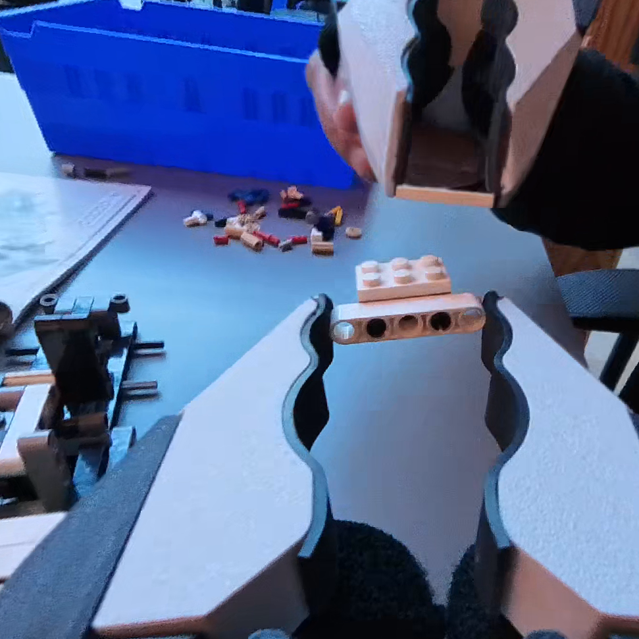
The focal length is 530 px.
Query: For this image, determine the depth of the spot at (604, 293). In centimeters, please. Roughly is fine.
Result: 43 centimeters.
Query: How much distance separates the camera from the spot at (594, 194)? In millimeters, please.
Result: 297 millimeters.
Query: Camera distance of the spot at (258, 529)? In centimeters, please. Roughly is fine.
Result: 7 centimeters.
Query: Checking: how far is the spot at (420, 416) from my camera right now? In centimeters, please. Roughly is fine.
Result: 26 centimeters.
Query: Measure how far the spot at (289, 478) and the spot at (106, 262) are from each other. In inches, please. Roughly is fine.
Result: 13 inches.
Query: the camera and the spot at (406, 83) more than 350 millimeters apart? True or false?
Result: False.
